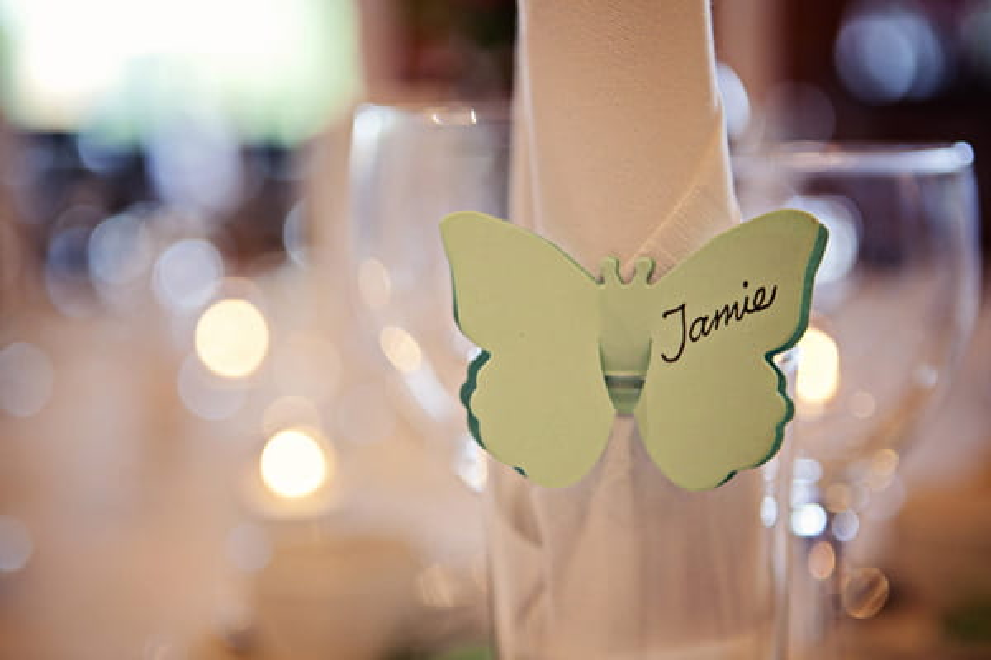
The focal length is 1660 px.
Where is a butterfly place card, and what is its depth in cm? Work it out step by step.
Position in the image: (633, 345)
Edge pixels: (474, 342), (798, 339)
Span in the image = √((798 - 474)² + (342 - 339)²) = 324 px
Real span ≈ 6.4 cm
Depth = focal length × real span / span in the image = 1660 × 6.4 / 324 = 32.8 cm
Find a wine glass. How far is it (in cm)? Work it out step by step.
Position in the image: (412, 249)
Edge pixels: (422, 108), (422, 431)
Span in the image = 431 - 108 = 323 px
Real span ≈ 10.3 cm
Depth = focal length × real span / span in the image = 1660 × 10.3 / 323 = 52.9 cm
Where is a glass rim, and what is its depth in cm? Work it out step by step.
Position in the image: (861, 157)
Edge pixels: (732, 157), (973, 157)
Span in the image = 973 - 732 = 241 px
Real span ≈ 6.6 cm
Depth = focal length × real span / span in the image = 1660 × 6.6 / 241 = 45.5 cm
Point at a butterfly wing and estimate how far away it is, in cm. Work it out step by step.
Position in the image: (727, 348)
Edge pixels: (678, 484), (777, 213)
Span in the image = √((777 - 678)² + (484 - 213)²) = 289 px
Real span ≈ 5.5 cm
Depth = focal length × real span / span in the image = 1660 × 5.5 / 289 = 31.6 cm
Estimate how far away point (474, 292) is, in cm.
33.5
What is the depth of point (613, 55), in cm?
33.2
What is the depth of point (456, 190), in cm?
52.0
